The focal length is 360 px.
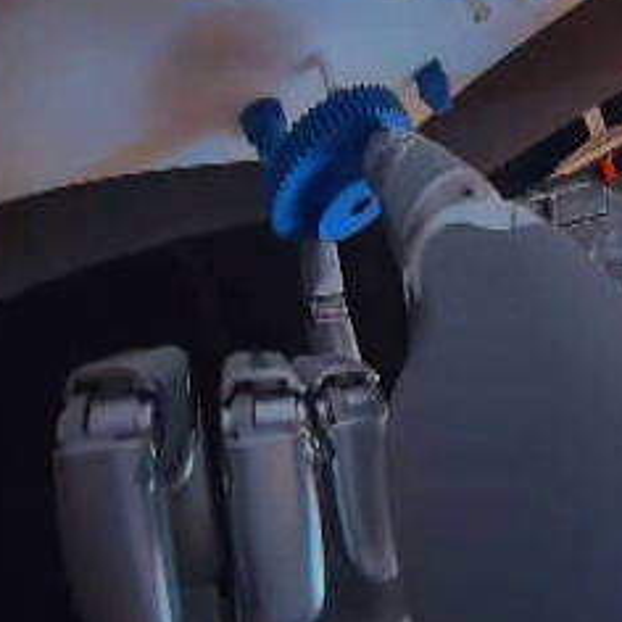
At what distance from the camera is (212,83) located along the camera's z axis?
0.147 meters

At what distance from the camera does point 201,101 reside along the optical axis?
6.09 inches

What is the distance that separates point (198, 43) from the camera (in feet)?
0.404

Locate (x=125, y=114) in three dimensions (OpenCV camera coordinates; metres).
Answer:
(-0.081, -0.064, 0.137)

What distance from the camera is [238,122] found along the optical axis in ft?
0.602

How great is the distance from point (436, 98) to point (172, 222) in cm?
19.3

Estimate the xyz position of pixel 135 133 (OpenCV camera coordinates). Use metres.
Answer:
(-0.082, -0.062, 0.151)

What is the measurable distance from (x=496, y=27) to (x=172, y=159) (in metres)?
0.201

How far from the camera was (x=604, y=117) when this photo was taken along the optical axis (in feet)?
3.567

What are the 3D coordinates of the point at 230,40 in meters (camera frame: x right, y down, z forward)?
(-0.036, -0.083, 0.129)

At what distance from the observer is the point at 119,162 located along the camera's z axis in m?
0.163

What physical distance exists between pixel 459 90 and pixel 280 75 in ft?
0.548

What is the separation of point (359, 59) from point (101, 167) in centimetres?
13.4

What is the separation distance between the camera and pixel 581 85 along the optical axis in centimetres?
32.7

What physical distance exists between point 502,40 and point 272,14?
0.168 meters

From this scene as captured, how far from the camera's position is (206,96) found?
6.04 inches

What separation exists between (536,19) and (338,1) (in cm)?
15.5

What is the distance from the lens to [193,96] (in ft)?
0.488
